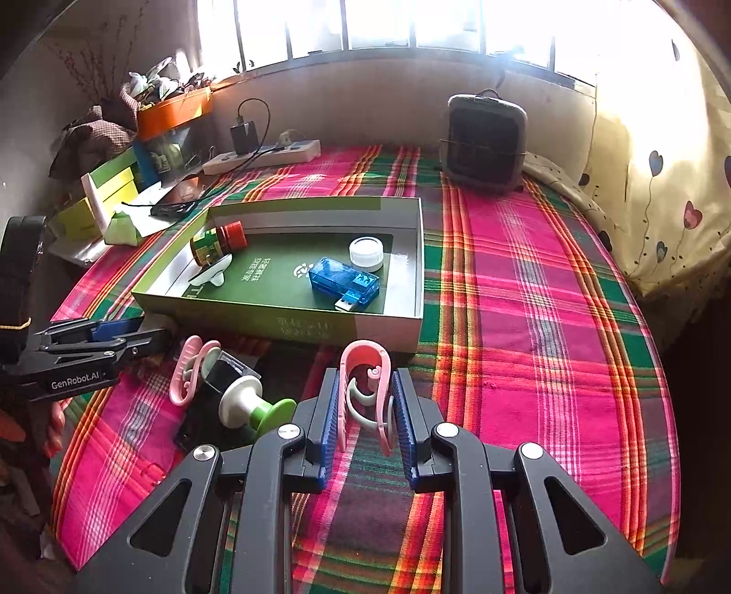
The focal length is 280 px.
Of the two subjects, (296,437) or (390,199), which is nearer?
(296,437)

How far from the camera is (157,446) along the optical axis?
0.133m

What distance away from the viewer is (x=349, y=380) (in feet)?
0.391

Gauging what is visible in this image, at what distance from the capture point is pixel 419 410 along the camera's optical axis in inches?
3.45

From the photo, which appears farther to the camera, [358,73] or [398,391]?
[358,73]

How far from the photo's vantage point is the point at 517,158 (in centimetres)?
29.1

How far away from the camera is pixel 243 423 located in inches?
5.09

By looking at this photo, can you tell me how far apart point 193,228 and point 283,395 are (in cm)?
22.2

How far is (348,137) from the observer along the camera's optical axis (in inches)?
21.05

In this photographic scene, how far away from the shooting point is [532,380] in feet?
0.507

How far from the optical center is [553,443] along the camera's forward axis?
0.124m

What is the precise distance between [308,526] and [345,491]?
28mm

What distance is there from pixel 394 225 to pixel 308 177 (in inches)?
8.15

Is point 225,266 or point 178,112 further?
point 178,112

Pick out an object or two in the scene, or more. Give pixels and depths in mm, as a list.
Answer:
- pink plastic clip (366, 379): 121 mm

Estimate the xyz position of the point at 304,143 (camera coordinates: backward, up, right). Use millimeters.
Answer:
(-471, 316, -115)

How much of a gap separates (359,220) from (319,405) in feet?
0.699

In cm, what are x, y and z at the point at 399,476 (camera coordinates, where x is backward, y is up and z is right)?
(-12.5, -8.8, 1.9)
